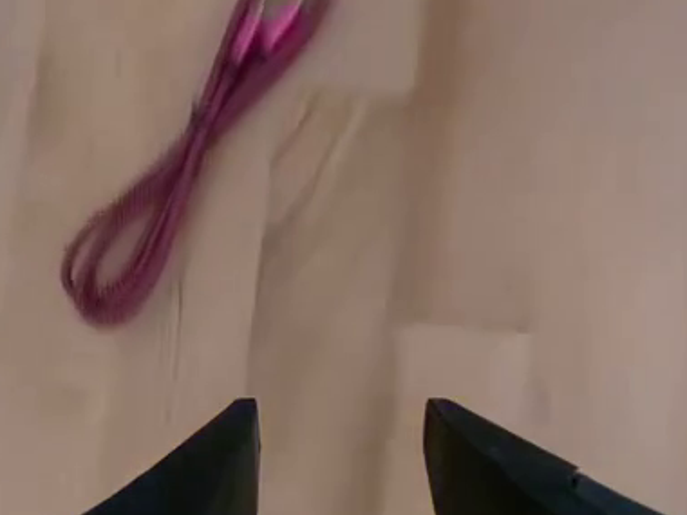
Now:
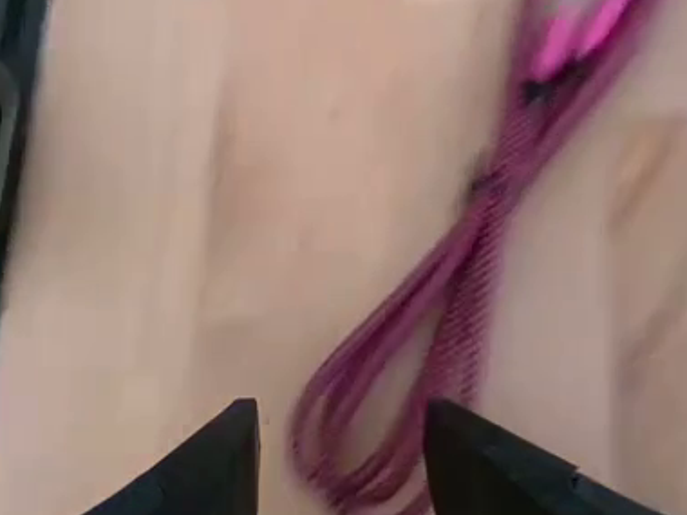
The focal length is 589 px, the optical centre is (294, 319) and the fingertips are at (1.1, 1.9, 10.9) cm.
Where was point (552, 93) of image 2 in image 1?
[242, 68]
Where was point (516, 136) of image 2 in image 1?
[215, 95]
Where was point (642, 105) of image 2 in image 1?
[308, 78]
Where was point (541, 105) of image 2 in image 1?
[229, 79]
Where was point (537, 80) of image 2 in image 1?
[232, 60]
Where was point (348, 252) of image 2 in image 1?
[119, 150]
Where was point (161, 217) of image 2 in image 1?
out of view
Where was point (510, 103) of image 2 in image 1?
[215, 73]
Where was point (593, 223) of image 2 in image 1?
[264, 151]
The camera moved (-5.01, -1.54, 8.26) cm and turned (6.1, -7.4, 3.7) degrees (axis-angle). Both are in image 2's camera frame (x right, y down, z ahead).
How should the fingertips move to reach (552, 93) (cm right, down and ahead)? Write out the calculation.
Match in image 1: (242, 68)
Lens distortion: small
Without the rotation = (242, 68) rotated by (-6.1, 7.4, -3.7) degrees = (305, 141)
Shift in x = 305 - 552 = -247 px
Pixels from centre = 305 - 294 = 11 px
Depth = (focal length · move right - pixels from centre · move ahead) / shift = (589 · (-5.01) - 11 · 8.26) / (-247) = (-2950.89 - 90.86) / (-247) = -3041.75 / (-247) = 12.3 cm
Right of the camera = (x - centre x) · depth / focal length = (552 - 294) · 12.3 / 589 = 5.4 cm
Down from the camera = (y - centre y) · depth / focal length = (93 - 319) · 12.3 / 589 = -4.7 cm
Offset = (right, down, depth) - fingertips = (5.4, -4.7, 12.3) - (1.1, 1.9, 10.9) = (4.3, -6.6, 1.4) cm
Is that point where the fingertips would close? no
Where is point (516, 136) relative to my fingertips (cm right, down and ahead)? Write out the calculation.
Match in image 1: (215, 95)
Lens distortion: small
Without the rotation = (215, 95) rotated by (-6.1, 7.4, -3.7) degrees = (281, 169)
Shift in x = 281 - 516 = -235 px
Pixels from centre = 281 - 294 = -13 px
Depth = (focal length · move right - pixels from centre · move ahead) / shift = (589 · (-5.01) - (-13) · 8.26) / (-235) = (-2950.89 - (-107.38)) / (-235) = -2843.51 / (-235) = 12.1 cm
Right of the camera = (x - centre x) · depth / focal length = (516 - 294) · 12.1 / 589 = 4.6 cm
Down from the camera = (y - centre y) · depth / focal length = (136 - 319) · 12.1 / 589 = -3.8 cm
Offset = (right, down, depth) - fingertips = (4.6, -3.8, 12.1) - (1.1, 1.9, 10.9) = (3.5, -5.7, 1.2) cm
Is that point where the fingertips would close? no
